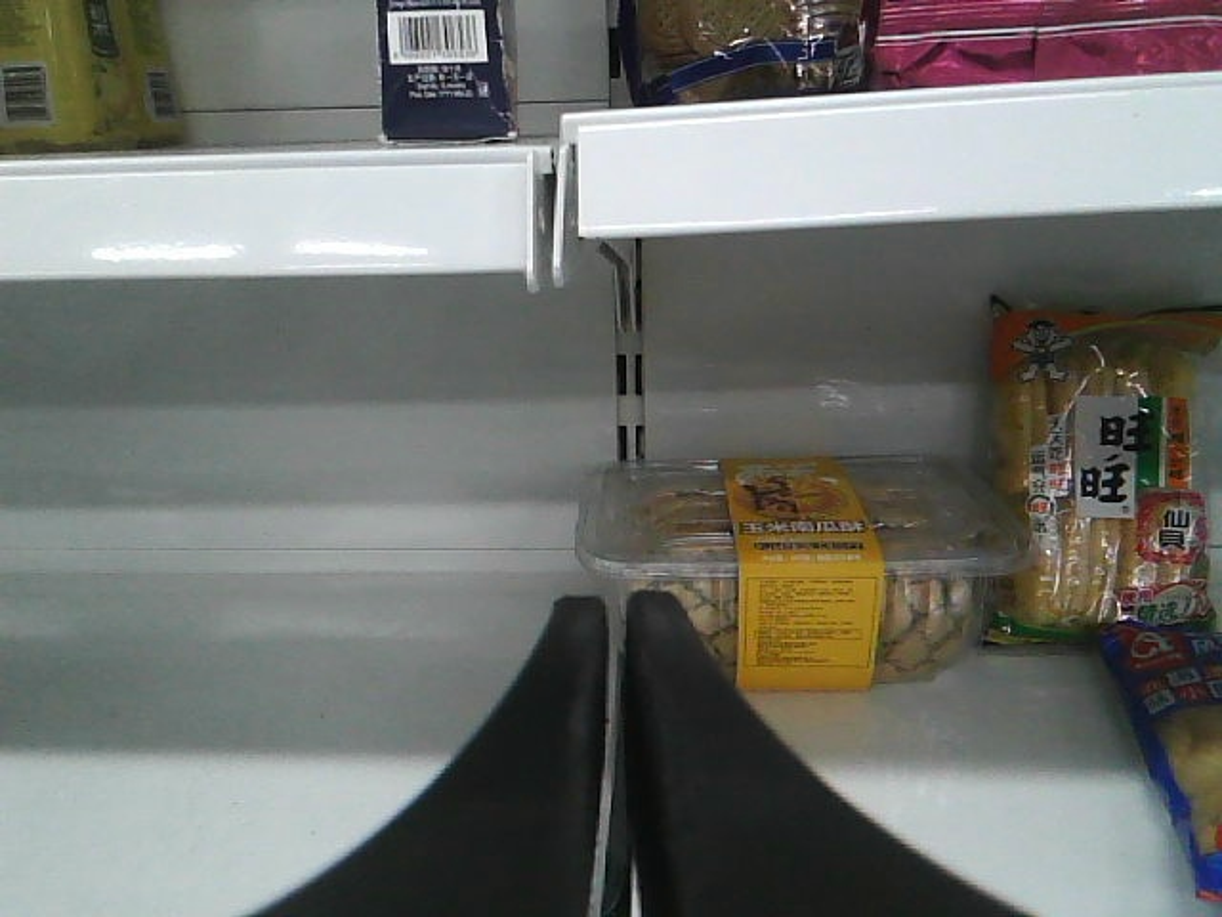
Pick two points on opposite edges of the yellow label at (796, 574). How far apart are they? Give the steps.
Real size ~ 7.5 cm
Edge pixels: (739, 578), (885, 568)
Apparent size = sqrt((885 - 739)**2 + (578 - 568)**2) = 146 px
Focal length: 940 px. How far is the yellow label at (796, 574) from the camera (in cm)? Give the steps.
Depth = focal length * real size / apparent size = 940 * 7.5 / 146 = 48.3 cm
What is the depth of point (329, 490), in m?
0.678
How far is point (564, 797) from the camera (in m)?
0.073
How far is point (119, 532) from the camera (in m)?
0.700
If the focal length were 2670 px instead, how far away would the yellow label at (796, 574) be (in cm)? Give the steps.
Depth = focal length * real size / apparent size = 2670 * 7.5 / 146 = 137.2 cm
